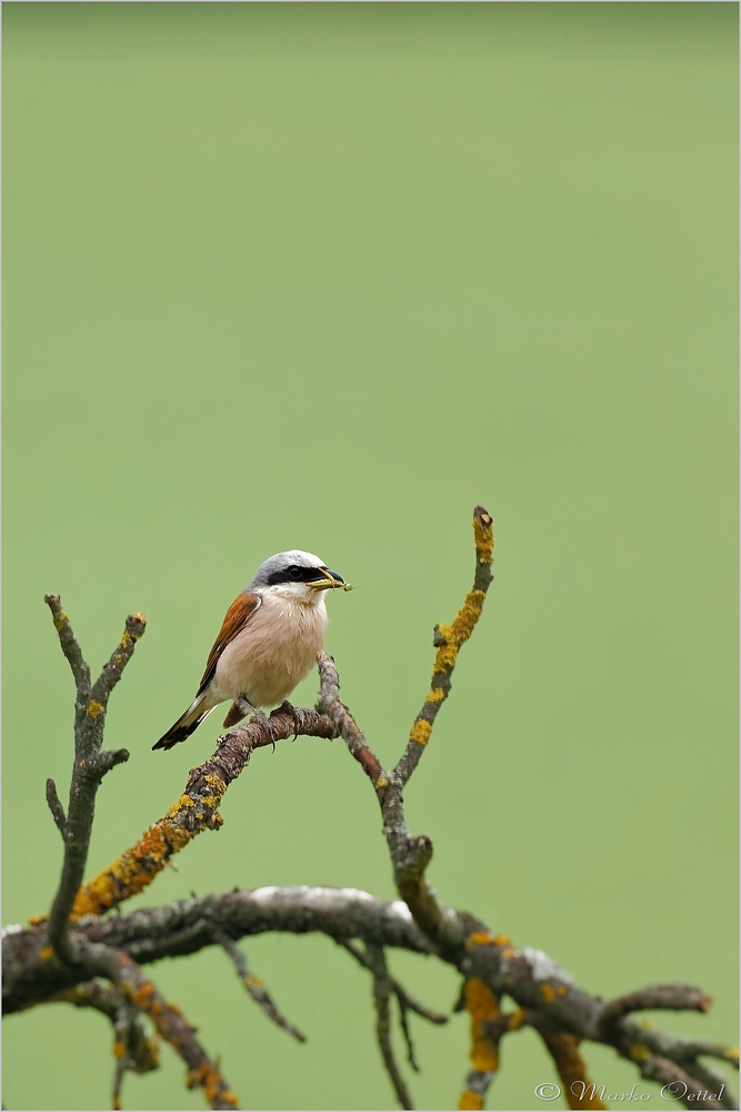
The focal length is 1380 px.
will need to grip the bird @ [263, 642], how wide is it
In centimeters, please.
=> ~7.1 centimeters
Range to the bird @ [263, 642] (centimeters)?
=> ~95.3 centimeters
